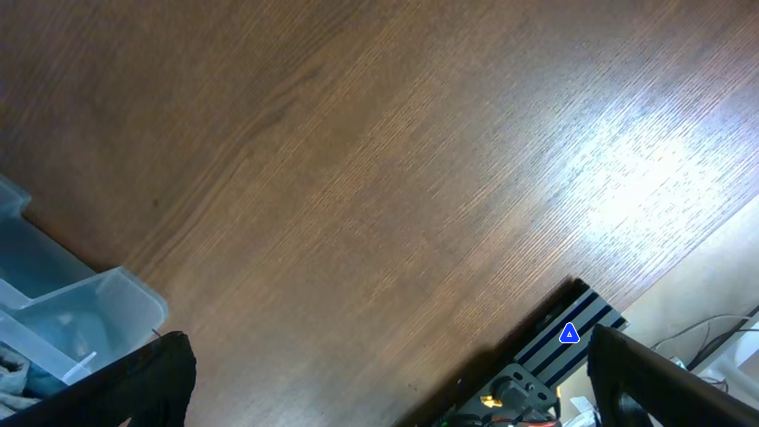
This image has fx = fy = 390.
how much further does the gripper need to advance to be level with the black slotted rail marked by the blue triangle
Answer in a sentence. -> The approach depth from the fingertips to the black slotted rail marked by the blue triangle is about 224 millimetres.
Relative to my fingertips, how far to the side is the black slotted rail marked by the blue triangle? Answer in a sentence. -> Centering the tool tip on the black slotted rail marked by the blue triangle calls for a sideways translation of 190 millimetres to the right.
